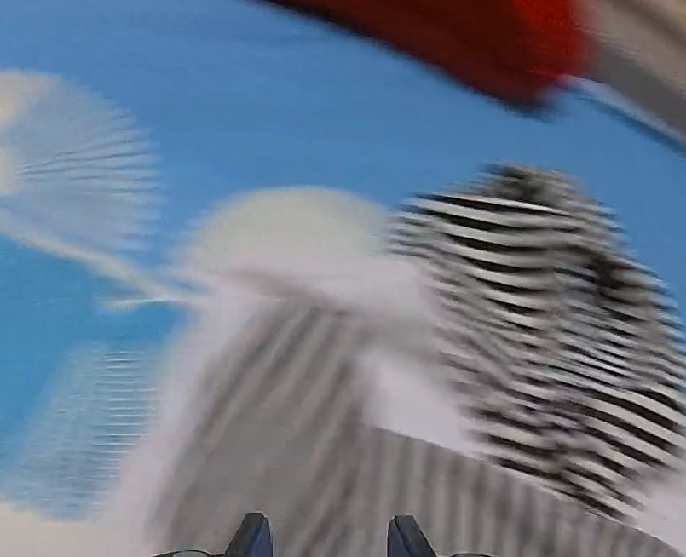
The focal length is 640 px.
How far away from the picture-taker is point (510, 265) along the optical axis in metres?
0.462

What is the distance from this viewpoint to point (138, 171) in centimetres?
43.2

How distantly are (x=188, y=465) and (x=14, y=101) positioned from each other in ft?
1.094

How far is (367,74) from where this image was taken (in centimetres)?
63.6

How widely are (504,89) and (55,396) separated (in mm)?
599

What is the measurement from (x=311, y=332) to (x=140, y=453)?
13.0 cm

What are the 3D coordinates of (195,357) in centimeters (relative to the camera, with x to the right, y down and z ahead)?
(-8.1, 4.2, 33.9)

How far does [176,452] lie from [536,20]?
0.572 meters

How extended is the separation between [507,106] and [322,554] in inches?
22.65

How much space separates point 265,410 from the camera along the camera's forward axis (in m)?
0.333

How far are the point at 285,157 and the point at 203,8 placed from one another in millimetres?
249

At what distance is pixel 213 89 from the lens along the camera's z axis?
528 millimetres

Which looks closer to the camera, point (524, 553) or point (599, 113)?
point (524, 553)

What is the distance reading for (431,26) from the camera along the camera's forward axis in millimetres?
669

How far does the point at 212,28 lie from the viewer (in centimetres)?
59.8

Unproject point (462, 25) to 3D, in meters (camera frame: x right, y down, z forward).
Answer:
(0.131, -0.285, 0.656)

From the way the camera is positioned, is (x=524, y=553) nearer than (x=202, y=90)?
Yes

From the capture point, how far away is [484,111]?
2.227ft

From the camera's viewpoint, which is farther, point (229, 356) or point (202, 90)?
point (202, 90)

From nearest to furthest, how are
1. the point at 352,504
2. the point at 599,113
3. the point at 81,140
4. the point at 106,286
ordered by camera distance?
1. the point at 352,504
2. the point at 106,286
3. the point at 81,140
4. the point at 599,113

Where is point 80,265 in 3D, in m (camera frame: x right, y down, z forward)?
(-0.160, -0.012, 0.363)

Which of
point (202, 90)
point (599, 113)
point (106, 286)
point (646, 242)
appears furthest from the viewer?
point (599, 113)

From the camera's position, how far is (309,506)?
306mm
